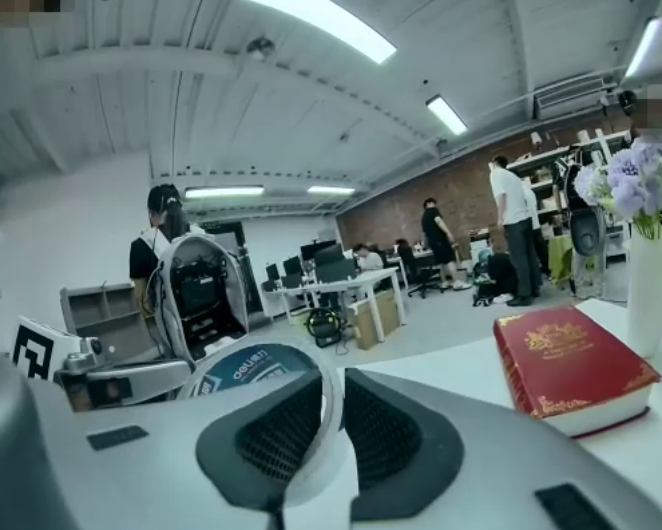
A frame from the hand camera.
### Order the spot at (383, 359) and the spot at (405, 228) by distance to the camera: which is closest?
spot at (383, 359)

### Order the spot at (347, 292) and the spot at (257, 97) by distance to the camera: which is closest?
spot at (257, 97)

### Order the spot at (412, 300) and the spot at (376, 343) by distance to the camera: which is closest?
spot at (376, 343)

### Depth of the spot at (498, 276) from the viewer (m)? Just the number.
2.10

